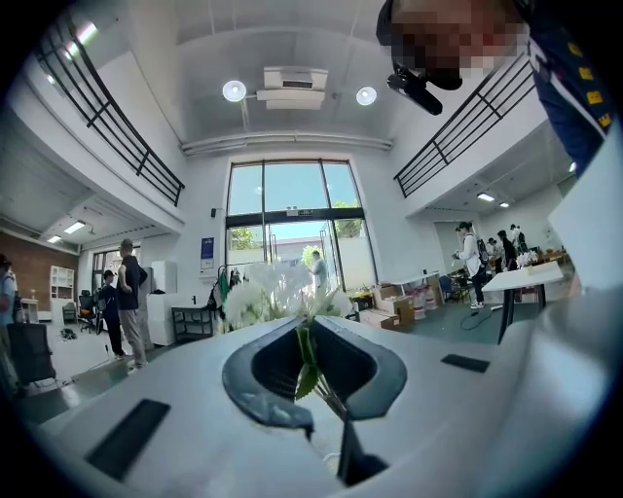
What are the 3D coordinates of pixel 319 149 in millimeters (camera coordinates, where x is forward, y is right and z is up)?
(3243, 357, 2430)

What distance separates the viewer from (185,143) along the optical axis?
2438 mm

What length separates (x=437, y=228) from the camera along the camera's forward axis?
3.069m

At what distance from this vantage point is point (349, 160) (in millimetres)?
3403

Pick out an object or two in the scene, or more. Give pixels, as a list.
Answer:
- white flowers [268, 292]
- green stems [310, 358]

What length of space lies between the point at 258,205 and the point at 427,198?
3622mm

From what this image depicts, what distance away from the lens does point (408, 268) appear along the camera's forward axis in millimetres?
2762

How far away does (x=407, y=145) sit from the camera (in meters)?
2.689

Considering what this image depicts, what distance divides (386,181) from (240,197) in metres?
3.528

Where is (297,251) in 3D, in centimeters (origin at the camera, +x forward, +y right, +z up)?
(301.1, -16.8, -10.2)

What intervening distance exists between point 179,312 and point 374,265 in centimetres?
393.1

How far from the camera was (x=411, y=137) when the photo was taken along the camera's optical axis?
2513 mm

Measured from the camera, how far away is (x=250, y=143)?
2946 mm

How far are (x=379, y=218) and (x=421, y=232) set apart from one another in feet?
3.989

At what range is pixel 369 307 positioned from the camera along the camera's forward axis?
2.461 m
